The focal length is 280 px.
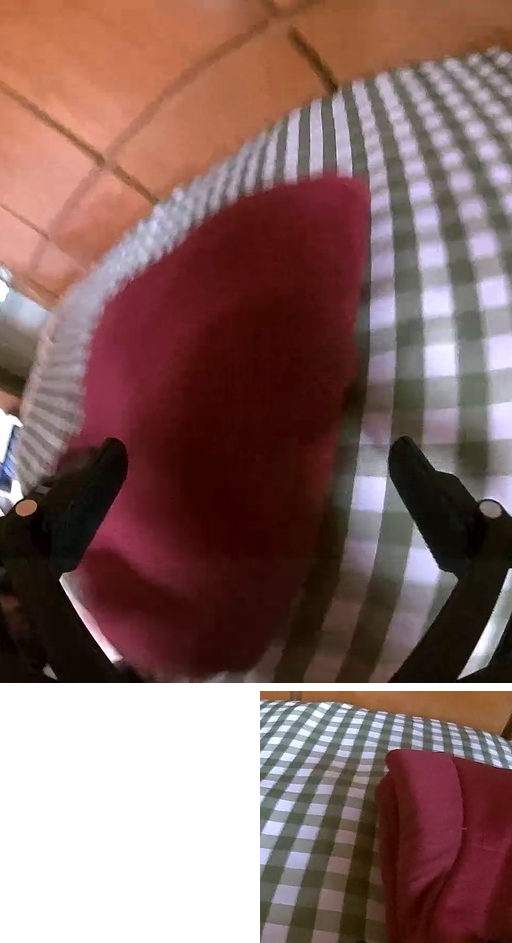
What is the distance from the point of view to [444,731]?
1.383 feet

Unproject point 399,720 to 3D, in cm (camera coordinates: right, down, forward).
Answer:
(1.7, -15.2, 42.0)

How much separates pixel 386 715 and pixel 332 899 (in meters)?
0.33

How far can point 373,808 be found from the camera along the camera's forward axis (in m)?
0.24

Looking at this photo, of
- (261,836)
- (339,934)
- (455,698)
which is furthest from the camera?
(455,698)

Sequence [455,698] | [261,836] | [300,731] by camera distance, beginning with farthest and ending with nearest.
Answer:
1. [455,698]
2. [300,731]
3. [261,836]

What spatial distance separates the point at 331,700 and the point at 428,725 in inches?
7.28

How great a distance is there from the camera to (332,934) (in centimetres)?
14.5

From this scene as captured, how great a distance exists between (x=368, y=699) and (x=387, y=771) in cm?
23.8

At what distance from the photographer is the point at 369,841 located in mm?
211

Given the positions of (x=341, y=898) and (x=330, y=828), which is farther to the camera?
(x=330, y=828)

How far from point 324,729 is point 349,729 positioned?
3.3 cm

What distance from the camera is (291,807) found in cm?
22.7

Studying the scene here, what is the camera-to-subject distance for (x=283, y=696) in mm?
470

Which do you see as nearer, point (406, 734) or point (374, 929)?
point (374, 929)

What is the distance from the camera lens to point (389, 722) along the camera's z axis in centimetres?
40.3

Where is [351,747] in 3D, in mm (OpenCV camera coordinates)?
(-43, -84, 328)

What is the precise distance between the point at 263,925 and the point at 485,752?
14.35 inches

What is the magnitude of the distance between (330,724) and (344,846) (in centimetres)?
22.9

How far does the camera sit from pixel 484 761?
0.37 meters

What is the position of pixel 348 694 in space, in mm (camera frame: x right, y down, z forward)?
(-71, -221, 467)

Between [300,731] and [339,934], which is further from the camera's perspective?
[300,731]

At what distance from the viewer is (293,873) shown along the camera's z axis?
0.571 feet
